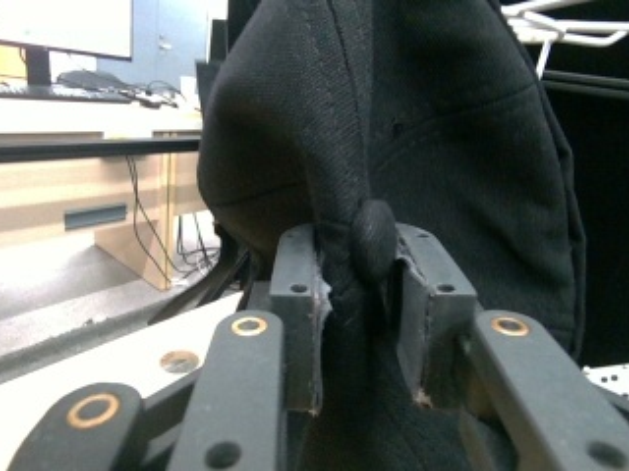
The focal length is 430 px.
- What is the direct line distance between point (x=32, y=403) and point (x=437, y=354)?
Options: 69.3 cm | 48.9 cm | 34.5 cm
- 48.9 cm
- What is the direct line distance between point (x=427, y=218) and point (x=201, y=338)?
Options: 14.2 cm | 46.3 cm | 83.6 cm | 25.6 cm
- 46.3 cm
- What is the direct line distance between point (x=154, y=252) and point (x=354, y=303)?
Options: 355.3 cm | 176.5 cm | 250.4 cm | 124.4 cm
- 176.5 cm
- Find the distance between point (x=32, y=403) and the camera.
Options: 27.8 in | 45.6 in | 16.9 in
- 16.9 in
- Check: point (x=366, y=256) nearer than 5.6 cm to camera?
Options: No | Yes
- No
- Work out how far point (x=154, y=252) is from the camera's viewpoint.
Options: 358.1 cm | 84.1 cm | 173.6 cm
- 173.6 cm
